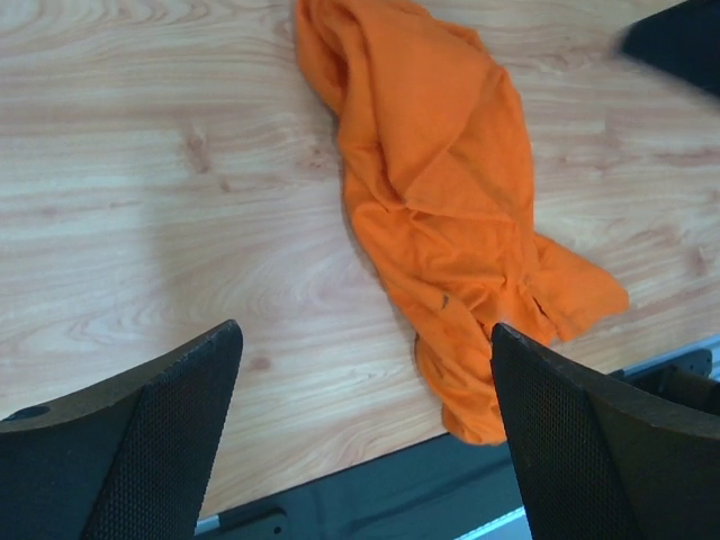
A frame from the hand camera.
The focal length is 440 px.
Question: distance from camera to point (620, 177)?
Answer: 20.0 in

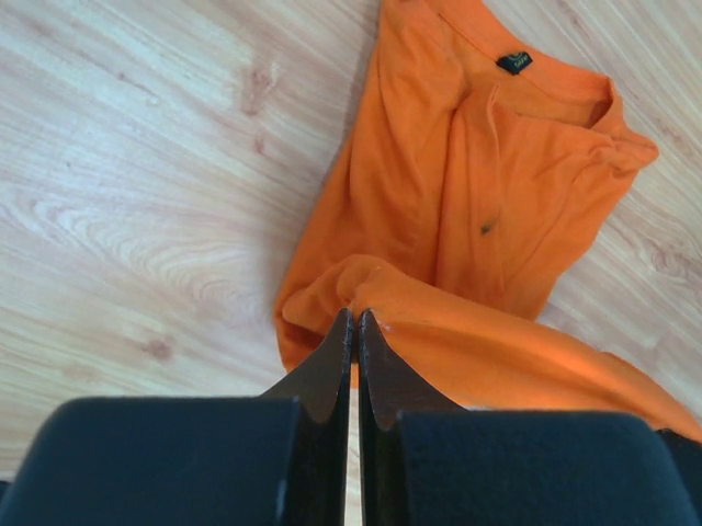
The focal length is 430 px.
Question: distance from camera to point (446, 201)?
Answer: 11.1 in

